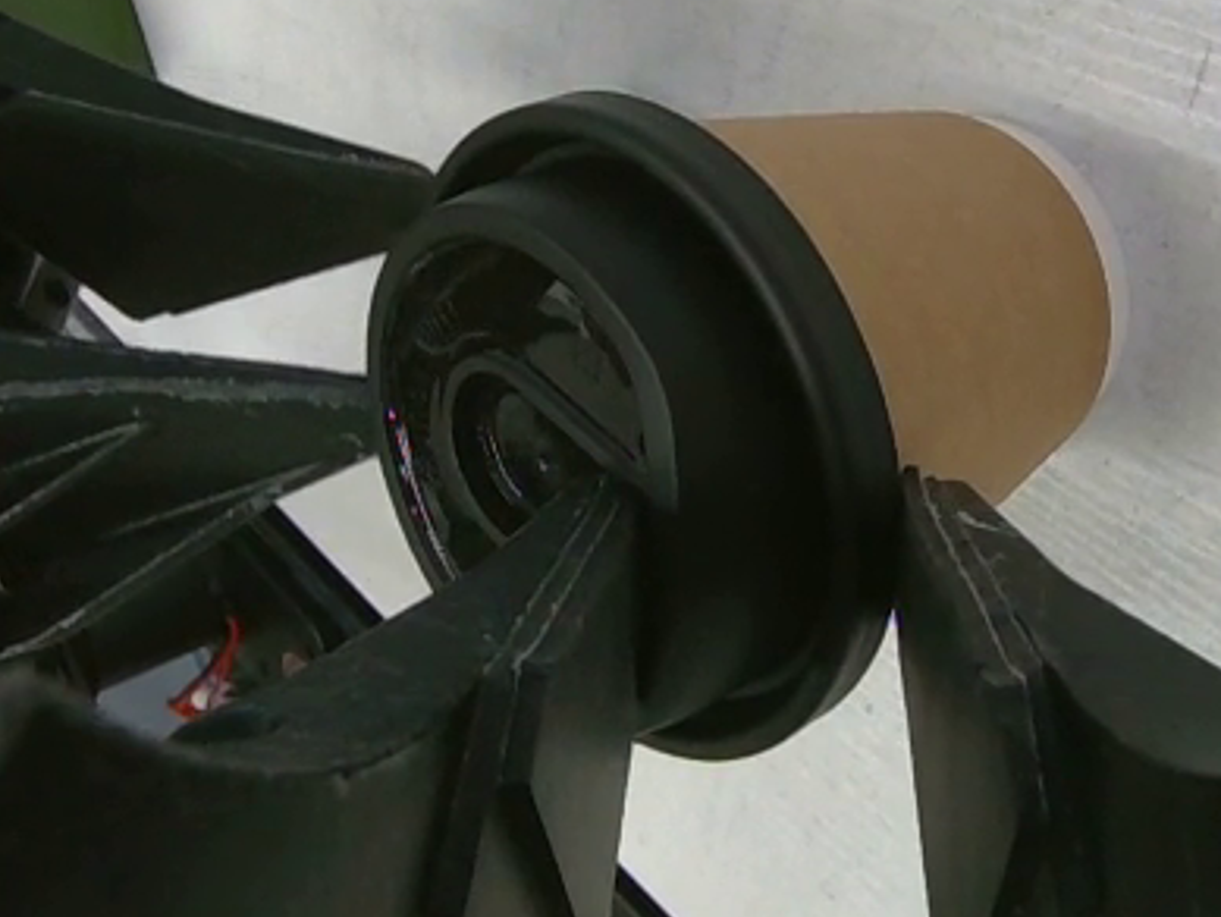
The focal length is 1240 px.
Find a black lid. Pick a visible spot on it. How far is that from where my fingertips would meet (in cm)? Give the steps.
Where the fingertips would meet: pixel (753, 453), depth ≈ 14.9 cm
Black lid: pixel (607, 303), depth ≈ 13.3 cm
Ahead = object depth − fingertip depth = 13.3 − 14.9 = -1.6 cm
Right of the fingertips ≈ -1.5 cm
Down from the fingertips ≈ -1.8 cm
Total distance = √(ahead² + right² + down²) = √((-1.6)² + (-1.5)² + (-1.8)²) = 2.8 cm
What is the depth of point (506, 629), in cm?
9.2
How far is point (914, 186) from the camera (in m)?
0.169
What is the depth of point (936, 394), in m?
0.153
